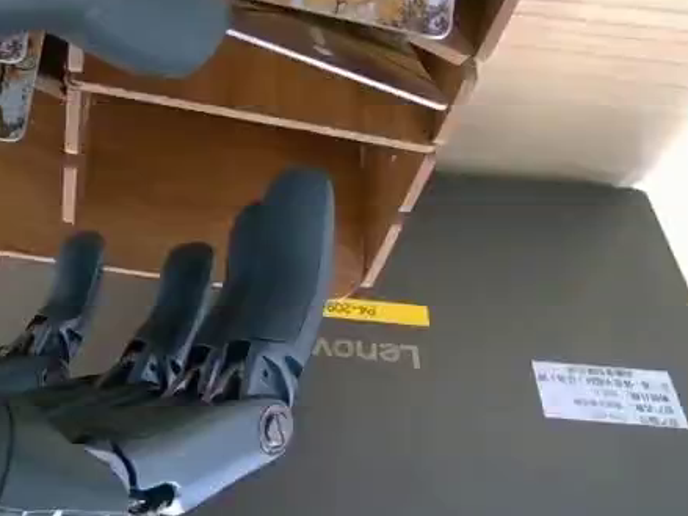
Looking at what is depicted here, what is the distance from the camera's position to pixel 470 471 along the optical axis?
30.5 centimetres

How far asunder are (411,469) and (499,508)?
0.038 metres

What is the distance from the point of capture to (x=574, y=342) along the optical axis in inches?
14.34

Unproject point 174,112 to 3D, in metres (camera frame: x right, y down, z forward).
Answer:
(-0.059, -0.051, 0.231)

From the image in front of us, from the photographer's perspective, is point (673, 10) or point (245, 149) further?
point (673, 10)

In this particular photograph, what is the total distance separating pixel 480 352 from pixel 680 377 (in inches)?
3.88

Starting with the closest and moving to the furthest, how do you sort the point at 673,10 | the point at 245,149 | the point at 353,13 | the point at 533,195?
1. the point at 353,13
2. the point at 245,149
3. the point at 673,10
4. the point at 533,195

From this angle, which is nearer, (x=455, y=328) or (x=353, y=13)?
(x=353, y=13)

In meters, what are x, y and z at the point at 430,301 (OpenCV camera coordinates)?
(0.043, 0.023, 0.365)

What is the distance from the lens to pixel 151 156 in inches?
8.72

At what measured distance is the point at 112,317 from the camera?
0.316 metres

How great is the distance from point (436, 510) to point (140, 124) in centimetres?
19.6

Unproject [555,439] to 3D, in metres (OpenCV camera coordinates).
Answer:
(0.093, 0.082, 0.324)

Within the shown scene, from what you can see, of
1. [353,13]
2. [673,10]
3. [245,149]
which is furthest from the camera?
[673,10]

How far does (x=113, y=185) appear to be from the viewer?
21.3 cm

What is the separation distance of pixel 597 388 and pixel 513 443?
58 mm

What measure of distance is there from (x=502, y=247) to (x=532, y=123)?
0.070m

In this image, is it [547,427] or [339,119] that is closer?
[339,119]

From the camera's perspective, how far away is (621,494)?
31.3 cm

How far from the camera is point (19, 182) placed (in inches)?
8.06

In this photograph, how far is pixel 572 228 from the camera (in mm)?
423

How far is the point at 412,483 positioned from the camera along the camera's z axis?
0.295m

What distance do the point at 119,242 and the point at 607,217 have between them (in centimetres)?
32.2
